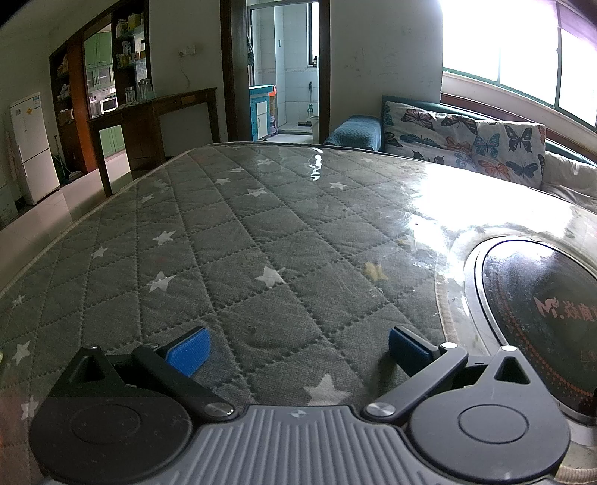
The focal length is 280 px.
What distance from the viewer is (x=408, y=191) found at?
329 millimetres

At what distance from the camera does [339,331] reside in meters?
0.160

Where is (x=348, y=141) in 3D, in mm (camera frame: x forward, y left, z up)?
(1120, -207, 509)

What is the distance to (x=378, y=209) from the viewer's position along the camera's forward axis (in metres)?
0.287

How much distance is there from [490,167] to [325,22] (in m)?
1.473

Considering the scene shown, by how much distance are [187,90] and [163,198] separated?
230.5 centimetres

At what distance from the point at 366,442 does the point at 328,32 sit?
214.5cm

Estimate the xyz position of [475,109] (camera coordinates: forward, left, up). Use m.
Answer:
(1.588, -1.336, 1.142)

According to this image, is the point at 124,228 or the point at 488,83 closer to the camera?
the point at 124,228

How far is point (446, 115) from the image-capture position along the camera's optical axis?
1371mm

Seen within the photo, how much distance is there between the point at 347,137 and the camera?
3.700 ft

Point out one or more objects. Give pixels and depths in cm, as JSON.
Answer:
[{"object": "grey star-patterned quilted cover", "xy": [231, 239], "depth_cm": 23.9}, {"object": "butterfly-print cushion", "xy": [466, 141], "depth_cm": 137.5}]

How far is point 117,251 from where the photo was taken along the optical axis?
22.7 centimetres

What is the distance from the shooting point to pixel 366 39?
1425 mm

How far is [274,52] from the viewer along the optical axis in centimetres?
328.5

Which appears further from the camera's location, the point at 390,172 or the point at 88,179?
the point at 88,179

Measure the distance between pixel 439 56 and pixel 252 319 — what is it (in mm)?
2106

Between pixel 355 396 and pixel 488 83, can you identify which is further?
pixel 488 83
